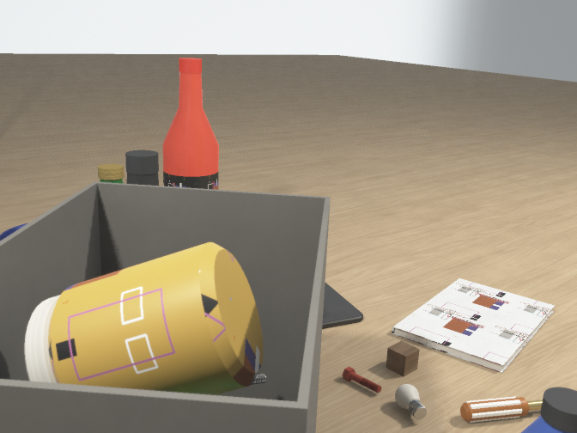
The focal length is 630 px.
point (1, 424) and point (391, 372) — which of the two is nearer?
point (1, 424)

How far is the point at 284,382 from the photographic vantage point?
57.7cm

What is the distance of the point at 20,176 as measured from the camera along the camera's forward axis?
4.568 ft

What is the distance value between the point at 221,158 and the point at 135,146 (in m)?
0.27

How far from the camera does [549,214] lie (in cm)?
128.3

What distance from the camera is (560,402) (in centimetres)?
38.9

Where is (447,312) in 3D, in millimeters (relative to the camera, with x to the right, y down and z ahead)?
(205, 123, 804)

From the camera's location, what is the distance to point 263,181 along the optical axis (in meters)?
1.44

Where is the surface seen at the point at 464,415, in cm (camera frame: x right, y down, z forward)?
(16.7, 19.0, 59.5)

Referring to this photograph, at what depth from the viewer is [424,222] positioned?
1.20 metres

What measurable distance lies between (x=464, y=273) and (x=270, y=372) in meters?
0.48

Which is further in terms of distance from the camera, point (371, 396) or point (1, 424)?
point (371, 396)

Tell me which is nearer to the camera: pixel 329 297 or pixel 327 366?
pixel 327 366

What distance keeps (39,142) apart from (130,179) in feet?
4.17

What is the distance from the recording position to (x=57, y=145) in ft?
5.61

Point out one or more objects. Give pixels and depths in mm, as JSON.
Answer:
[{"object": "screwdriver", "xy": [497, 409], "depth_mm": 595}, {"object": "bolt", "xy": [360, 380], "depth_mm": 648}, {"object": "jar", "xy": [152, 327], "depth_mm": 331}, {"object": "book", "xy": [476, 323], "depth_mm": 776}]

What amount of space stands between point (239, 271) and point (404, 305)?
0.50m

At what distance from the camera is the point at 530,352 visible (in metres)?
0.73
